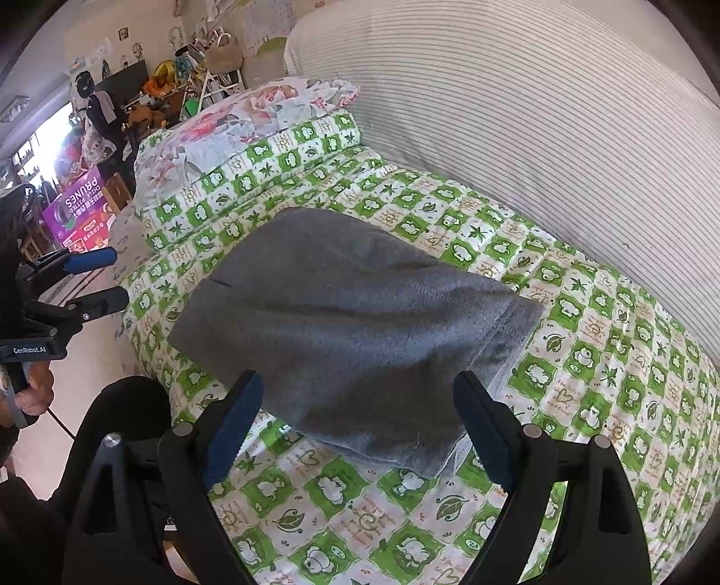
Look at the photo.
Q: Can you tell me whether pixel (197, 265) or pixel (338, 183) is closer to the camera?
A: Pixel (197, 265)
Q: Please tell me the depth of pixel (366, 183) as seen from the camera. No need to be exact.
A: 43 centimetres
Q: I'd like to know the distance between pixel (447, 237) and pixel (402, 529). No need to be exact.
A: 32 centimetres
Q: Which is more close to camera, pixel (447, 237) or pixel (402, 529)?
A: Pixel (402, 529)
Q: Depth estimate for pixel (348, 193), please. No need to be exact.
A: 42 centimetres
